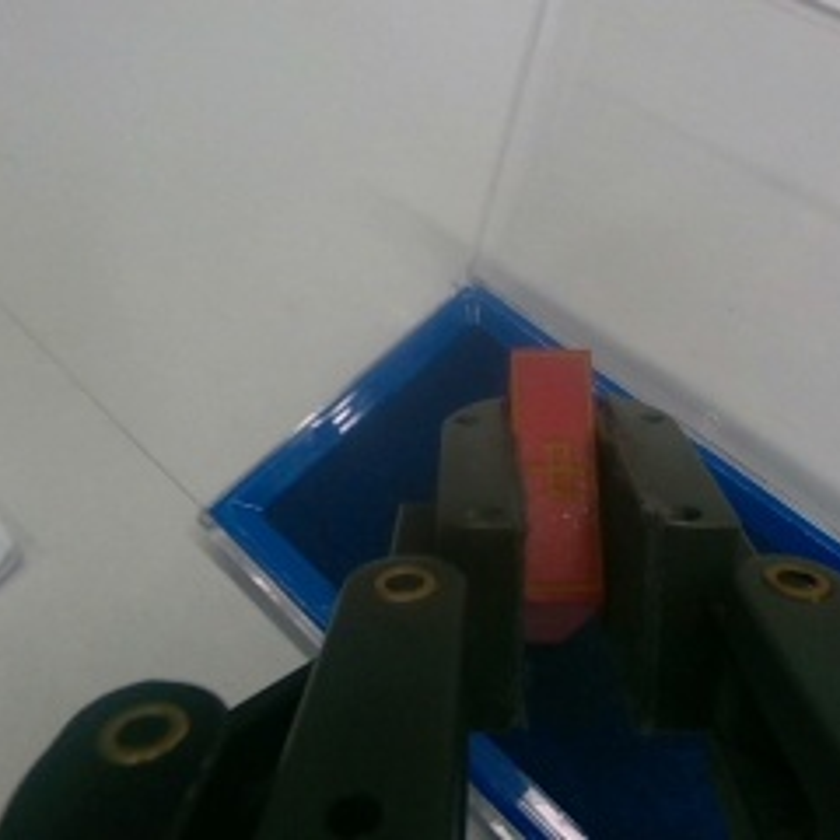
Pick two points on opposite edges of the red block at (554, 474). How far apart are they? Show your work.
Real span ≈ 4.0 cm
Edge pixels: (551, 350), (559, 637)
Span in pixels = sqrt((559 - 551)^2 + (637 - 350)^2) = 287 px
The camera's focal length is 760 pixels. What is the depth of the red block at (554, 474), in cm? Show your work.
Distance from the camera = focal length * real span / span in pixels = 760 * 4.0 / 287 = 10.6 cm
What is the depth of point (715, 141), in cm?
23.2
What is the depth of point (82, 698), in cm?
15.9
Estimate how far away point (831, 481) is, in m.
0.177
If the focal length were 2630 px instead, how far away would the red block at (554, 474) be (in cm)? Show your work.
Distance from the camera = focal length * real span / span in pixels = 2630 * 4.0 / 287 = 36.7 cm
